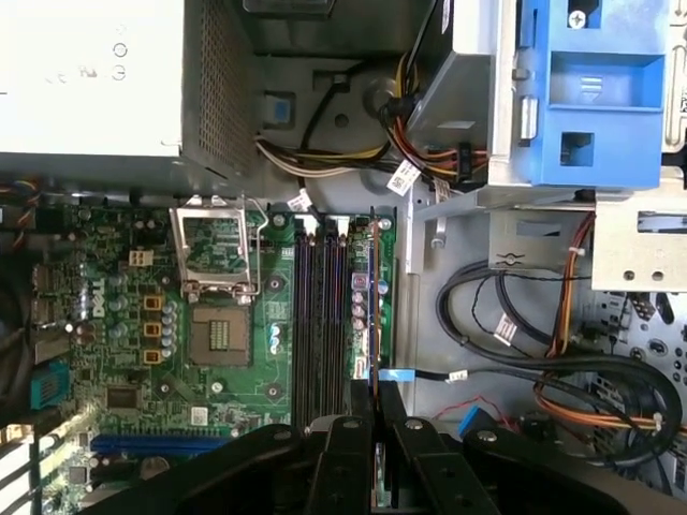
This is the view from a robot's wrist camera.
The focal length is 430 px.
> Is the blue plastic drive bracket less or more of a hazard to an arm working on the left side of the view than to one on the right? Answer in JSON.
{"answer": "less"}
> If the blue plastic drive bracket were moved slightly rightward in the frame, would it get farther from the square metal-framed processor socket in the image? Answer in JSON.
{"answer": "yes"}
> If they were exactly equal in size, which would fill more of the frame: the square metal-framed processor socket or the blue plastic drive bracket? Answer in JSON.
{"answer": "the blue plastic drive bracket"}
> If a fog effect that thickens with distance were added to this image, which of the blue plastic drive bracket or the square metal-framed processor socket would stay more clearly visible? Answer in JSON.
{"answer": "the blue plastic drive bracket"}
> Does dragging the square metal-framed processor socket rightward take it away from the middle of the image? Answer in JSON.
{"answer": "no"}
